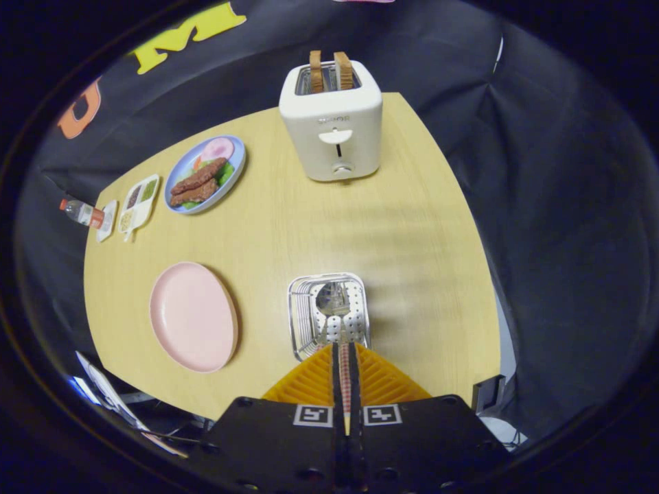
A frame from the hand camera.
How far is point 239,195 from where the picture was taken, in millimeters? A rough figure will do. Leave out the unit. 373
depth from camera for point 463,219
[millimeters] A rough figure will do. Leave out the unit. 304
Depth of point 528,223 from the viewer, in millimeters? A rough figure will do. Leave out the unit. 512
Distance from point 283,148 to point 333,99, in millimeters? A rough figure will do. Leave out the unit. 220
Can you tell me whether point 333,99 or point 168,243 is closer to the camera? point 333,99
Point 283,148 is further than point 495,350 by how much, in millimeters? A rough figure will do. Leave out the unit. 170
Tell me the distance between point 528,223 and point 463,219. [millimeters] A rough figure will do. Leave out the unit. 499
